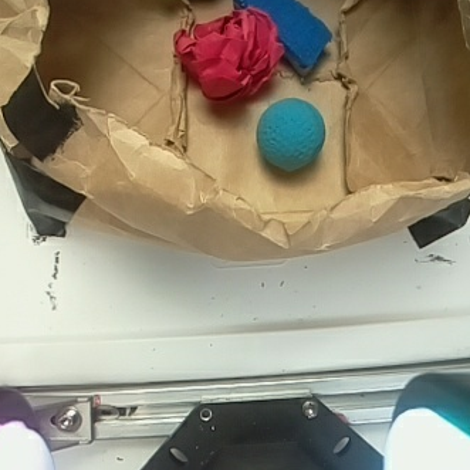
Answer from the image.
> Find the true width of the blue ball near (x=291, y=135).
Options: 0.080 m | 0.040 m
0.040 m
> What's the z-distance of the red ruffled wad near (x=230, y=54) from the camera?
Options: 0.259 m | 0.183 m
0.259 m
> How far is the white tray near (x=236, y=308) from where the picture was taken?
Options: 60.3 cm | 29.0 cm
29.0 cm
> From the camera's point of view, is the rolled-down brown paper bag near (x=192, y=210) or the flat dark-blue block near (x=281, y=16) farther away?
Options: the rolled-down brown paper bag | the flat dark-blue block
the flat dark-blue block
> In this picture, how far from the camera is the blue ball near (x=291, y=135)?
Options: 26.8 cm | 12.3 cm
26.8 cm
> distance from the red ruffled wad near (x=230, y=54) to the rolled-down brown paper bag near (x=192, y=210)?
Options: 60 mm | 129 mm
129 mm
